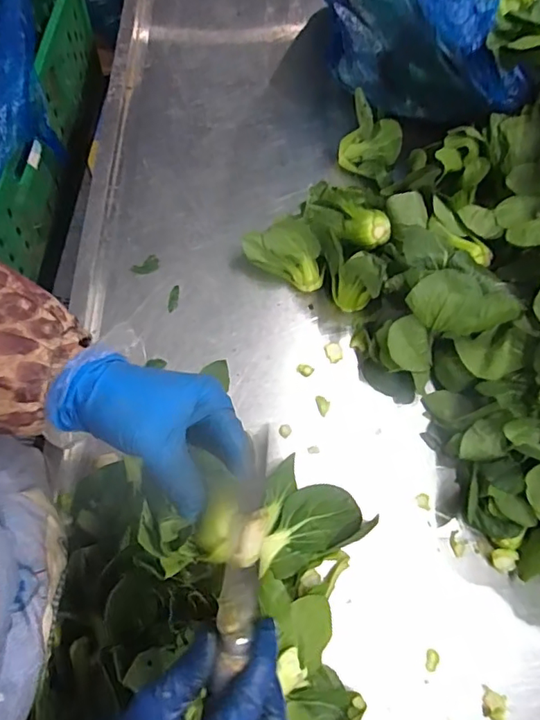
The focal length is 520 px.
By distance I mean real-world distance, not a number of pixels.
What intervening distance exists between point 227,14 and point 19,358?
655mm

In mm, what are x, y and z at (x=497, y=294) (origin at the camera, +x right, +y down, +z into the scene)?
(196, -57, 465)

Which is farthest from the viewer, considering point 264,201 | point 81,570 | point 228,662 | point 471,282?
point 264,201

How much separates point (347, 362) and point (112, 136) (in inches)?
14.64

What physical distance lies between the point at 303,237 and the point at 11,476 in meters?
0.355

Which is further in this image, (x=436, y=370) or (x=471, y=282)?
(x=436, y=370)

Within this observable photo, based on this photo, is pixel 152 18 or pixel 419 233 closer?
pixel 419 233

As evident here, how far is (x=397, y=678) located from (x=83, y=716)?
25.2 centimetres

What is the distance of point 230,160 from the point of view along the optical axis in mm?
612

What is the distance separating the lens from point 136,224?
571mm

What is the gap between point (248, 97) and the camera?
2.126 ft

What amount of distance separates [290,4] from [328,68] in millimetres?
136

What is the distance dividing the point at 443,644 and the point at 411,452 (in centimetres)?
16.4

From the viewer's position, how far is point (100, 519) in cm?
42.7

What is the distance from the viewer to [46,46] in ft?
2.312

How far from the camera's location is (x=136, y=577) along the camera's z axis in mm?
391

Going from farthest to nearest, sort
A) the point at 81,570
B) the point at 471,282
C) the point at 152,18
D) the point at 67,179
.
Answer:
1. the point at 67,179
2. the point at 152,18
3. the point at 471,282
4. the point at 81,570

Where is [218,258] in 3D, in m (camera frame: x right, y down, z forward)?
(-0.056, -0.110, 0.563)

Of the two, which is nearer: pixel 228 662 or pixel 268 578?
pixel 228 662

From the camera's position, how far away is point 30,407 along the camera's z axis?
0.970ft

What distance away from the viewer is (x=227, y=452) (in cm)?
28.7

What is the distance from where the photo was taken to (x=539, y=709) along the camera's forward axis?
44.6 centimetres

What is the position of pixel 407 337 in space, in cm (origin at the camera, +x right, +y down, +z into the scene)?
(12.8, -2.2, 49.7)
